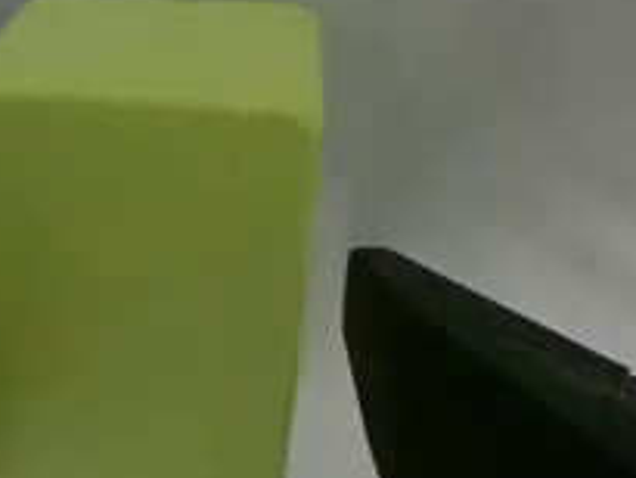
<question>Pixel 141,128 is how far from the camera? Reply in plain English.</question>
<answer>The camera sees pixel 141,128 at a depth of 84mm.</answer>
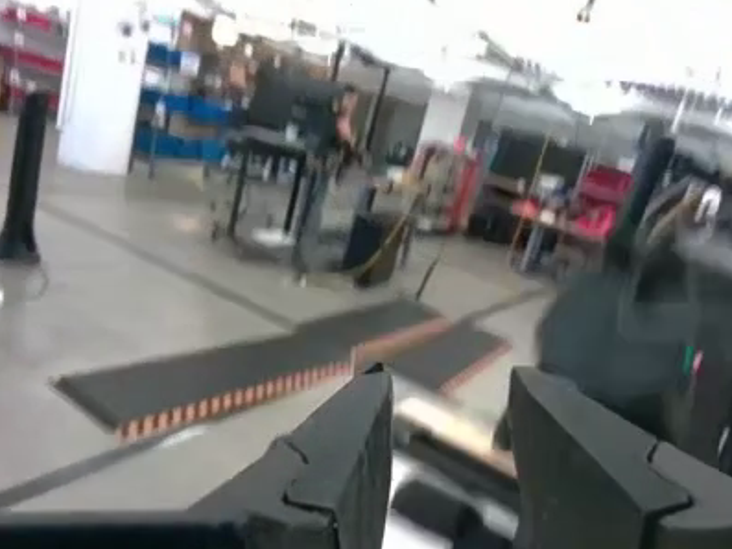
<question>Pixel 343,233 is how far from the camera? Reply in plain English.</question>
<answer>The camera sees pixel 343,233 at a depth of 4913mm.</answer>
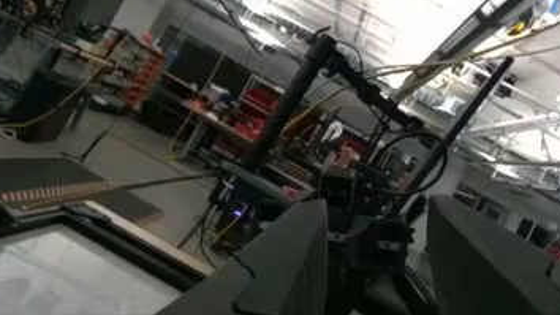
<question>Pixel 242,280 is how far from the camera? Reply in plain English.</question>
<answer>The camera sees pixel 242,280 at a depth of 70mm.</answer>
